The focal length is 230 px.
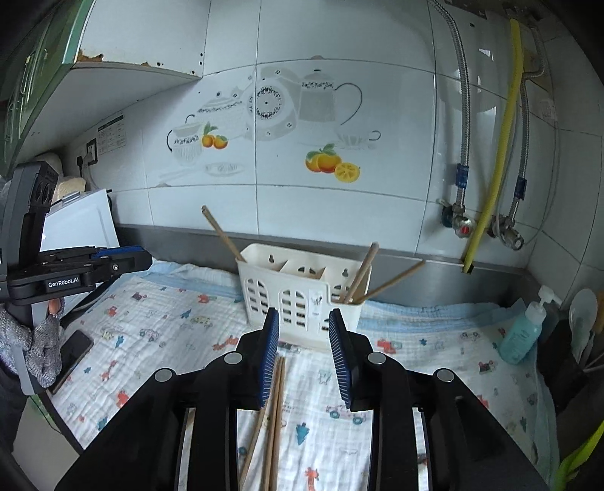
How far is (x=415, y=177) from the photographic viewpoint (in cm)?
36.7

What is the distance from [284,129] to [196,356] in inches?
16.84

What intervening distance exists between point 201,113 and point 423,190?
470 millimetres

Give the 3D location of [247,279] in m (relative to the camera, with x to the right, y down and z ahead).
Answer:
(-0.081, 0.034, 0.347)

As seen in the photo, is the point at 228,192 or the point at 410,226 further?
the point at 228,192

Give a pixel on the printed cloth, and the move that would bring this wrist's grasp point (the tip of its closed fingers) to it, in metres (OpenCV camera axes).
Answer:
(159, 332), offset (-0.274, 0.109, 0.241)

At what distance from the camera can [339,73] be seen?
30.9 cm

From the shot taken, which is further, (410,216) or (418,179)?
(410,216)

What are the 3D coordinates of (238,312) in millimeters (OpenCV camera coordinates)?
(-124, 110, 440)

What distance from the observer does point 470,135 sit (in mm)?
297

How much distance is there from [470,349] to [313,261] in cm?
34.7

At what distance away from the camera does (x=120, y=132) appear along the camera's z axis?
0.44 m

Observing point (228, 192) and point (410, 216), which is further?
point (228, 192)

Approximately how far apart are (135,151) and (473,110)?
0.78 metres

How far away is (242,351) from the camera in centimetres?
8.7

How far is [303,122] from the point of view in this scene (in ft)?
1.21

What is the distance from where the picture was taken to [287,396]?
0.29m

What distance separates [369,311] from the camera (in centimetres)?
44.7
